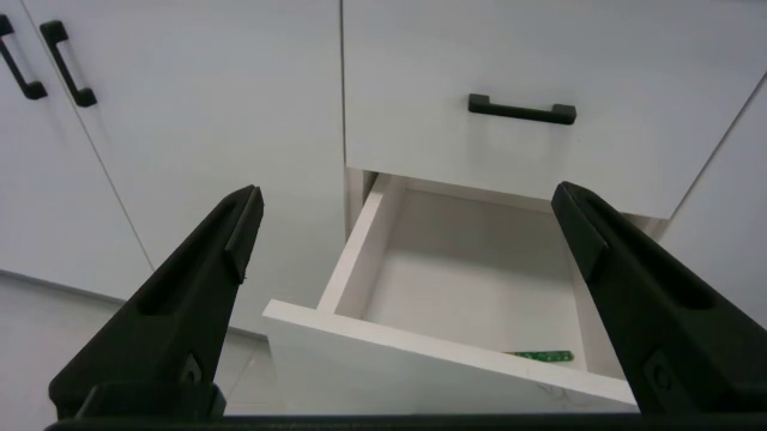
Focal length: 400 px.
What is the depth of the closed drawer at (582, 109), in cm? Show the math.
Physical size ≈ 37.0 cm
Endpoints: (346, 109), (738, 109)
Apparent size = 738 − 346 = 392 px
Distance from the camera = focal length × physical size / apparent size = 400 × 37.0 / 392 = 37.8 cm
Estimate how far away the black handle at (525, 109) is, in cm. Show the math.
Physical size ≈ 10.2 cm
Endpoints: (467, 102), (576, 116)
Apparent size = √((576 − 467)² + (116 − 102)²) = 110 px
Distance from the camera = focal length × physical size / apparent size = 400 × 10.2 / 110 = 37.1 cm
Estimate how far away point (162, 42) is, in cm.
44.0
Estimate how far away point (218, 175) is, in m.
0.537
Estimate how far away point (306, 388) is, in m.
0.387
